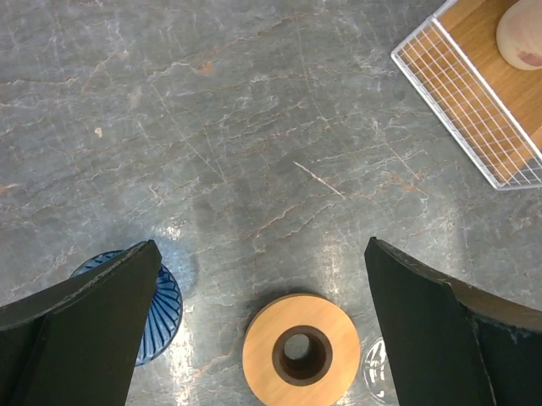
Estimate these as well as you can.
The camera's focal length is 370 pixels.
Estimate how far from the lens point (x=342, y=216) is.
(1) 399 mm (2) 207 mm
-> (1)
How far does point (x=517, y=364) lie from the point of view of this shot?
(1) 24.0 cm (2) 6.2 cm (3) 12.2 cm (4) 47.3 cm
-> (2)
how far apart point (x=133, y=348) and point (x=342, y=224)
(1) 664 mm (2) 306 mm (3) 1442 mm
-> (2)
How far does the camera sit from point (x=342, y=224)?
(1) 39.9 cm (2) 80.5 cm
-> (1)
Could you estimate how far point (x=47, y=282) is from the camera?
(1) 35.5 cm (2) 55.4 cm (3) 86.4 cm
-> (1)
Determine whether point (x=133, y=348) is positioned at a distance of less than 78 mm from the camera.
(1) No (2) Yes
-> (1)
